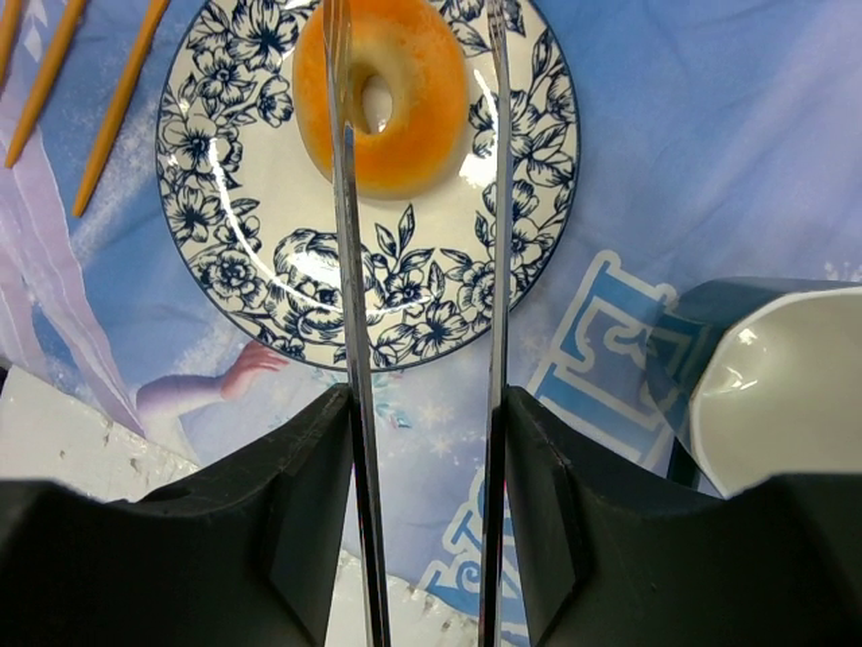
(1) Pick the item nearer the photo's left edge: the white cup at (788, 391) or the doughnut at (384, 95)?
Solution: the doughnut
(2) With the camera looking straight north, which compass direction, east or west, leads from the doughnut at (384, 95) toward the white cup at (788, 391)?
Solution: east
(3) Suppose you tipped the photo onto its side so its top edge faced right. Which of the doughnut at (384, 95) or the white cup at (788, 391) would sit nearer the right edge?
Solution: the doughnut
